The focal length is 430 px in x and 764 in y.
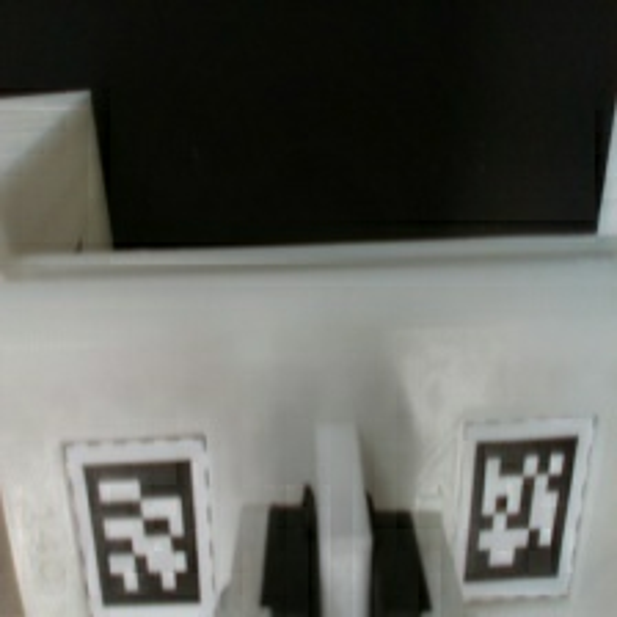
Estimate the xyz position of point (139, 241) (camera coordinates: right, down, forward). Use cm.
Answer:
(-5.4, -1.1, 13.5)

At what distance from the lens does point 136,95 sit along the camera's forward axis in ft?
0.407

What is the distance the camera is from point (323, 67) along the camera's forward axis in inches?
4.93

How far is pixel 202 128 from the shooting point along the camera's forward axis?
12.7cm

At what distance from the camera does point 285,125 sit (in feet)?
0.422

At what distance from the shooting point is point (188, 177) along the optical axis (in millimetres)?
131

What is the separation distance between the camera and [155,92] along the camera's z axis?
12.4 centimetres

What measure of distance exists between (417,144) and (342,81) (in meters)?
0.025

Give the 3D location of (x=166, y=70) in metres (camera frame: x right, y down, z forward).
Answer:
(-0.041, -0.037, 0.123)

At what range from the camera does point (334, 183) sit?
0.134 metres

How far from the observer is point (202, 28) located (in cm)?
12.1

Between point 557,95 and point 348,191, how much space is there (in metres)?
0.065

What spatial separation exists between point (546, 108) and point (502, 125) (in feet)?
0.044

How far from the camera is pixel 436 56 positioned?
126 mm

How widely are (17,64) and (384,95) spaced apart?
0.102 metres

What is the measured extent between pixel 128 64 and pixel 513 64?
11.1cm

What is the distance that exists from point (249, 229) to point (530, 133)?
0.088 m

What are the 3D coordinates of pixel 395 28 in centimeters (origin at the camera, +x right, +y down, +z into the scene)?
(2.3, -4.4, 12.4)
